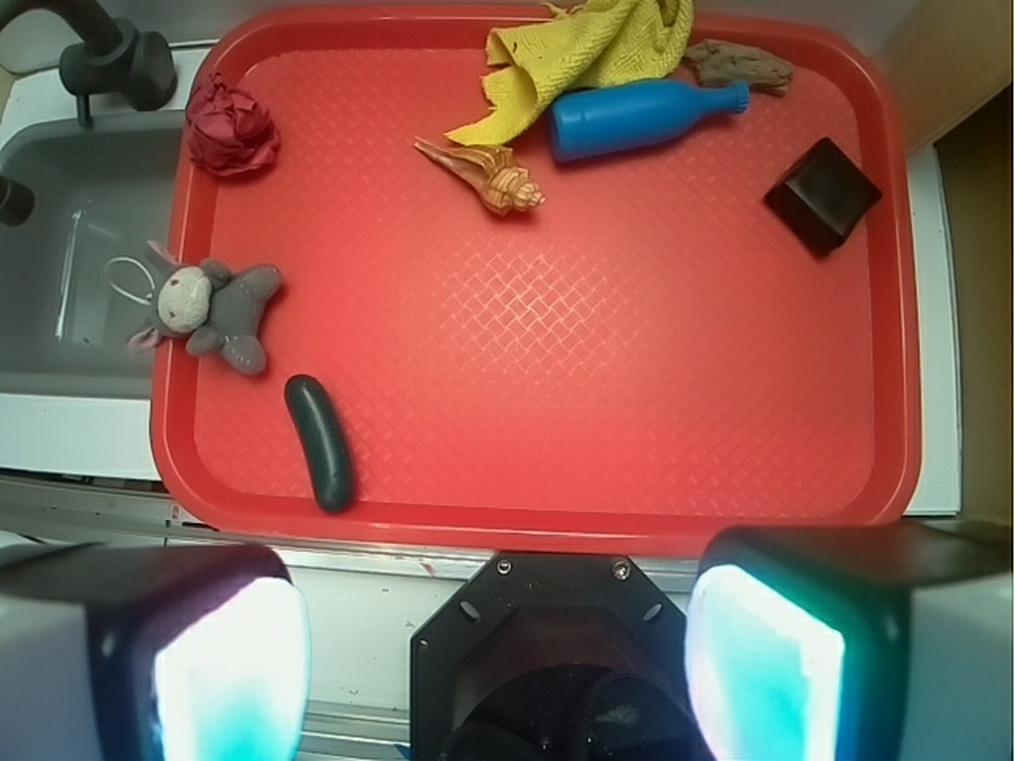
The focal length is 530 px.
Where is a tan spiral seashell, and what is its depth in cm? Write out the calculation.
Position in the image: (484, 175)
Edges: (468, 184), (501, 146)
Span in the image = √((501 − 468)² + (184 − 146)²) = 50 px
Real span ≈ 2.7 cm
Depth = focal length × real span ÷ span in the image = 530 × 2.7 ÷ 50 = 28.6 cm
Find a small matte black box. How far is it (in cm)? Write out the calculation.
Position in the image: (823, 194)
Edges: (792, 230), (855, 167)
Span in the image = √((855 − 792)² + (230 − 167)²) = 89 px
Real span ≈ 4.7 cm
Depth = focal length × real span ÷ span in the image = 530 × 4.7 ÷ 89 = 28.0 cm
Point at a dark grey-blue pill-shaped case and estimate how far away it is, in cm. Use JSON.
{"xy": [321, 443], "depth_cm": 27.5}
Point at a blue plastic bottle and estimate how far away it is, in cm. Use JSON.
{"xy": [633, 118], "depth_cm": 27.5}
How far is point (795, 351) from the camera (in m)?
0.285
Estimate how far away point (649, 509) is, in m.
0.280
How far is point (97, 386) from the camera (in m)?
0.318
